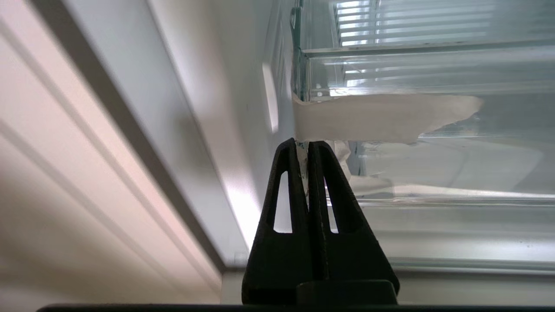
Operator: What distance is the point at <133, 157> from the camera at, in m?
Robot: Approximately 0.206 m.
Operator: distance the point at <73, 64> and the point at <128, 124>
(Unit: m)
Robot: Approximately 0.047 m.
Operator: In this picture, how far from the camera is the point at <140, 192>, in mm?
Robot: Approximately 241 mm.
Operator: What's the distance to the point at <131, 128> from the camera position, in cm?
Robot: Approximately 18.9 cm.
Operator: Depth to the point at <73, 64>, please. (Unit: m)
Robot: Approximately 0.151 m.
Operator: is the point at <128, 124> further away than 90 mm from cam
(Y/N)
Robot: Y.
